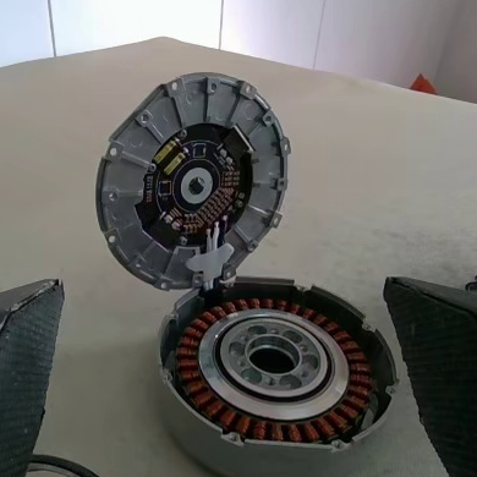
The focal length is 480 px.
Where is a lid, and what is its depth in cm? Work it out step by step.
Location: (193, 168)
Opposite edges: (122, 264), (263, 99)
Size in pixels = √((263 - 122)² + (264 - 99)²) = 217 px
Real size ≈ 8.0 cm
Distance from the camera = focal length · real size / size in pixels = 480 · 8.0 / 217 = 17.7 cm
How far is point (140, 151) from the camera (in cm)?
17.2
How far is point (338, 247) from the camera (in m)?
0.305
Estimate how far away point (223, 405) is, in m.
0.167
